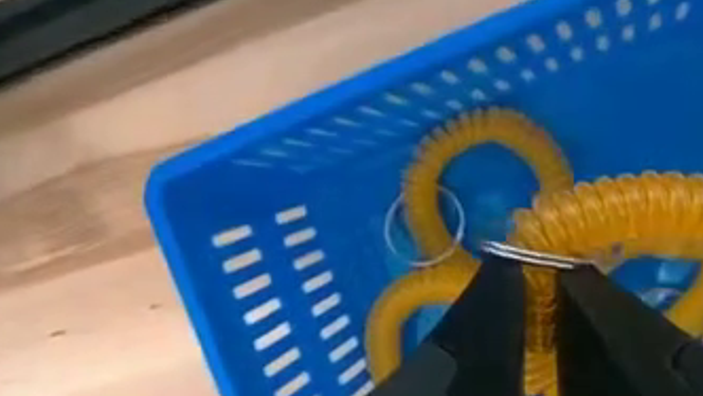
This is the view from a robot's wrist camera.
- What depth would a depth sensor at the camera report for the surface at (x=229, y=284)? I need it in inches. Round it.
- about 7 in
- what's the real distance the surface at (x=229, y=284) to the surface at (x=350, y=263)
I need it in inches. Round it.
- about 2 in
- What's the z-distance of the surface at (x=646, y=223) from the camera? I need it in inches. Round it.
- about 4 in
